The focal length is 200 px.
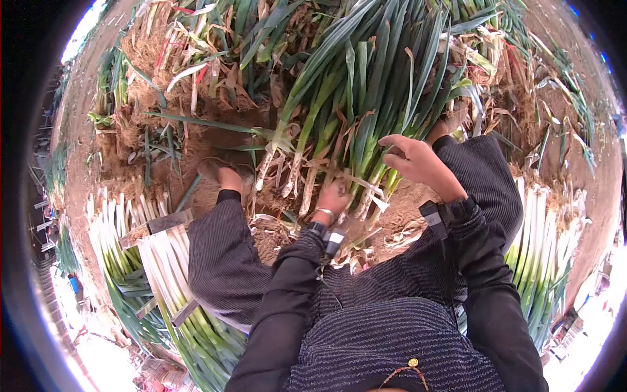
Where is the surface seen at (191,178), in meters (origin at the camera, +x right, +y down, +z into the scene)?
(-0.583, -0.096, 0.683)

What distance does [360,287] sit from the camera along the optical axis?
0.421m

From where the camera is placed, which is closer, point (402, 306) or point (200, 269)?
point (402, 306)

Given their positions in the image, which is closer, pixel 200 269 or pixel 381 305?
pixel 381 305

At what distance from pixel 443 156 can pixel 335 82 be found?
378 millimetres

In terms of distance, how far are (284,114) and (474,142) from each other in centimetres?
54.4

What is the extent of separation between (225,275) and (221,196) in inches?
11.32

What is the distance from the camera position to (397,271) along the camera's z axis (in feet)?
1.370

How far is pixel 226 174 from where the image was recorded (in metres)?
0.582

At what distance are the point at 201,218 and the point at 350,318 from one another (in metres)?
0.485

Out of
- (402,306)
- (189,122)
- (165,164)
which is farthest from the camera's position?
(165,164)

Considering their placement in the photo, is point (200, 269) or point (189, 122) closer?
point (200, 269)

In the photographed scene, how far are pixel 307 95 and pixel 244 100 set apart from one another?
0.795 ft

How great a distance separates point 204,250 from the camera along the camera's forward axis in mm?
412

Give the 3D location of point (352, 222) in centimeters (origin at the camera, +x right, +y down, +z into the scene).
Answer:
(6.7, 6.7, 65.6)

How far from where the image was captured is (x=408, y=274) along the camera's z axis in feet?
1.302

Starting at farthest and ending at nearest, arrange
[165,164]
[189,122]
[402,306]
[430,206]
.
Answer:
[165,164] → [189,122] → [430,206] → [402,306]

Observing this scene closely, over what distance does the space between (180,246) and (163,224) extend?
10.3cm

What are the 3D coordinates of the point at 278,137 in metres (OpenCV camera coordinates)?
(-0.169, -0.204, 0.599)

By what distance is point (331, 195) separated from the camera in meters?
0.528

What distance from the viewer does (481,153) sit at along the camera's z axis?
1.219 feet

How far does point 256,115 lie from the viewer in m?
0.672

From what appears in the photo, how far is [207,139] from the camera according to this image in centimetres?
69.0
